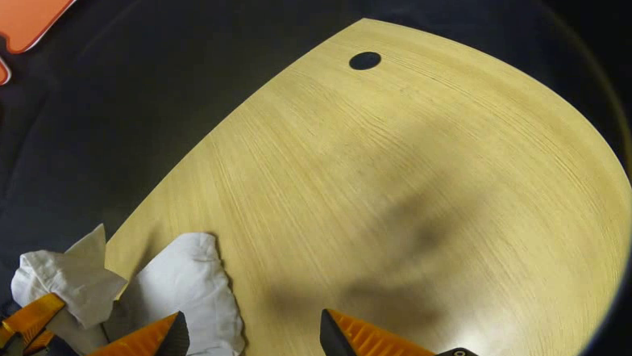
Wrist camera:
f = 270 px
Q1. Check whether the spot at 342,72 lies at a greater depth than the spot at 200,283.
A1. Yes.

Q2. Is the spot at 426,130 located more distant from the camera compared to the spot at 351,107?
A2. No.

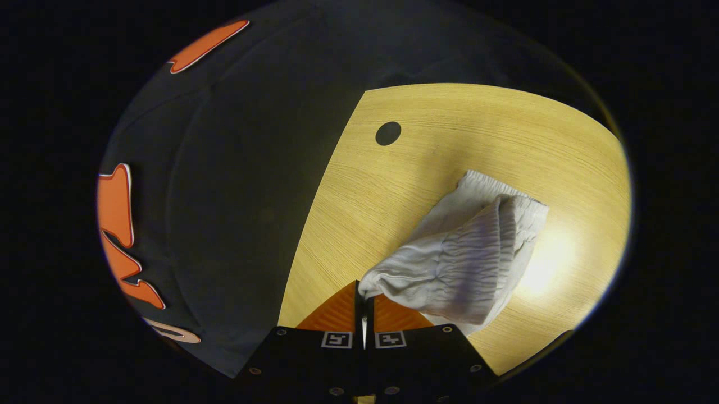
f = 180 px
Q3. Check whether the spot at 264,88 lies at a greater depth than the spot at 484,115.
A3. Yes.

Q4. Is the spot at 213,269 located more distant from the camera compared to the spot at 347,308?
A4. Yes.

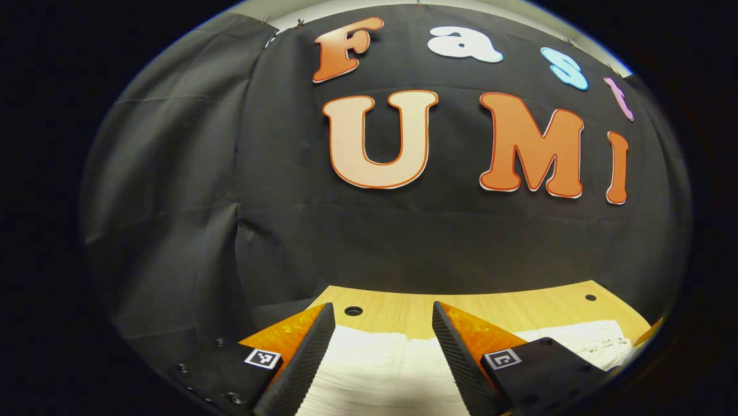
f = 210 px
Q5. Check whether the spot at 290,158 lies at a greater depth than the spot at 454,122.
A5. Yes.

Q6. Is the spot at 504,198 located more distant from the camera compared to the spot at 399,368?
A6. Yes.

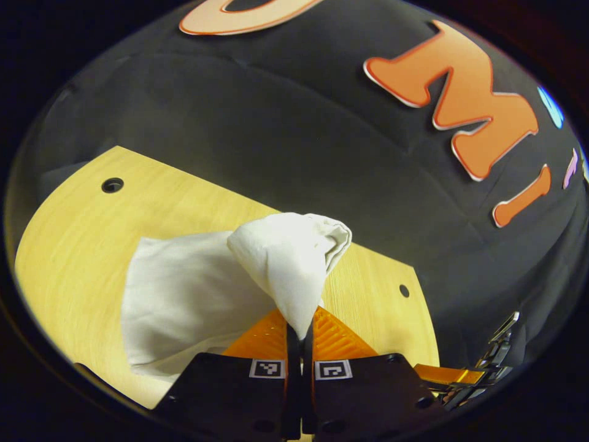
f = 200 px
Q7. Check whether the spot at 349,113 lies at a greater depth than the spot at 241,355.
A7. Yes.

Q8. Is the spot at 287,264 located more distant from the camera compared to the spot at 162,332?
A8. No.

